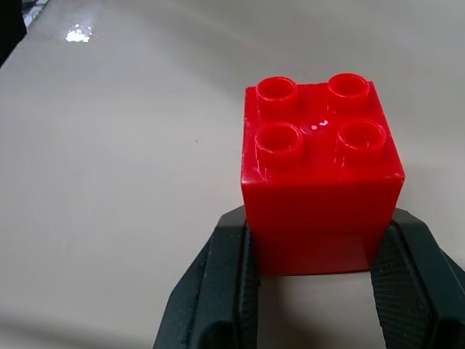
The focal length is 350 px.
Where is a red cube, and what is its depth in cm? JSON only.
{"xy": [323, 176], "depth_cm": 6.7}
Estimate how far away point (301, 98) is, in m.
0.09
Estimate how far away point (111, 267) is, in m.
0.10
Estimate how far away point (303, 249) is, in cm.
8.0
